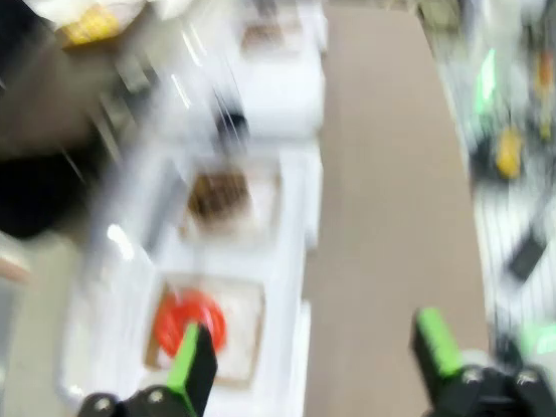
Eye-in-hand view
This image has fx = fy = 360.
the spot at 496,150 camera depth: 27.3 inches
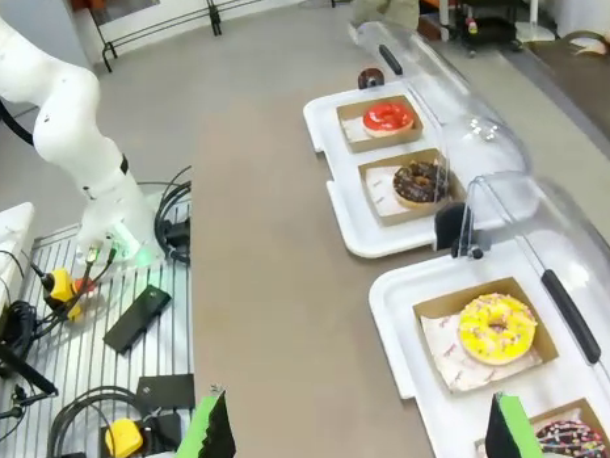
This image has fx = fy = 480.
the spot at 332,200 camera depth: 29.5 inches
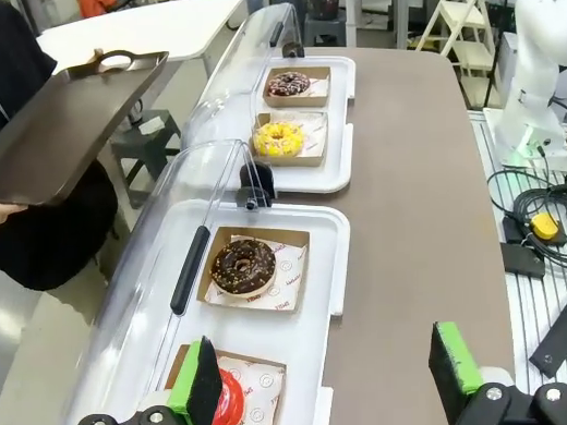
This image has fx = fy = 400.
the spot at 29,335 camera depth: 58.8 inches
